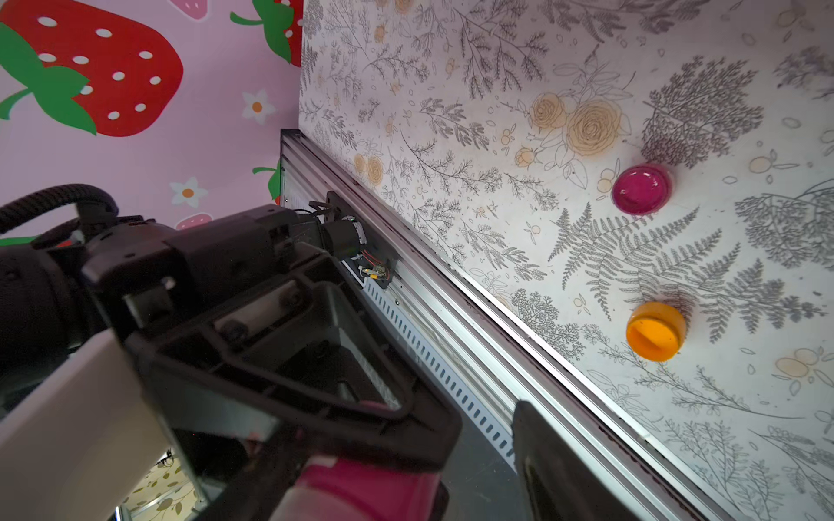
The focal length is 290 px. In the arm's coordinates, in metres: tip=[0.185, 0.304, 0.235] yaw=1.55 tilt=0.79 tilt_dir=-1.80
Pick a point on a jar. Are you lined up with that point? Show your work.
Jar: pixel (374, 489)
Going straight down, the gripper lands at: (602, 256)
Offset right in the image ≈ 0.011 m, after correcting for the viewing angle (in raw pixels, the point is left of the landing spot)
Offset up in the image ≈ 0.007 m, after correcting for the viewing angle (in raw pixels, the point is below the landing spot)
Image right, in the arm's axes = (cos(yaw), sin(yaw)) = (cos(1.55), sin(1.55)) = (0.021, 1.000)
Image up, in the arm's axes = (-sin(yaw), cos(yaw)) = (-1.000, 0.021)
Move = offset right × image right + offset up × image up = 0.011 × (0.021, 1.000) + 0.007 × (-1.000, 0.021) = (-0.007, 0.011) m
Goal = tip + move = (0.185, 0.304) + (-0.007, 0.011) = (0.178, 0.315) m
Distance to move = √((-0.007)² + 0.011²) = 0.013 m
Lined up (within 0.02 m)? 0.013 < 0.02, so yes
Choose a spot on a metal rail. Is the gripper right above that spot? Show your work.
Metal rail: pixel (474, 316)
Going straight down, the gripper lands at: (602, 256)
Offset right in the image ≈ -0.127 m
Offset up in the image ≈ -0.106 m
Image right, in the arm's axes = (cos(yaw), sin(yaw)) = (cos(1.55), sin(1.55)) = (0.021, 1.000)
Image up, in the arm's axes = (-sin(yaw), cos(yaw)) = (-1.000, 0.021)
Move = offset right × image right + offset up × image up = -0.127 × (0.021, 1.000) + (-0.106) × (-1.000, 0.021) = (0.103, -0.129) m
Goal = tip + move = (0.185, 0.304) + (0.103, -0.129) = (0.288, 0.175) m
Distance to move = √(0.103² + (-0.129)²) = 0.165 m
Lined up (within 0.02 m)? 0.165 ≥ 0.02, so no
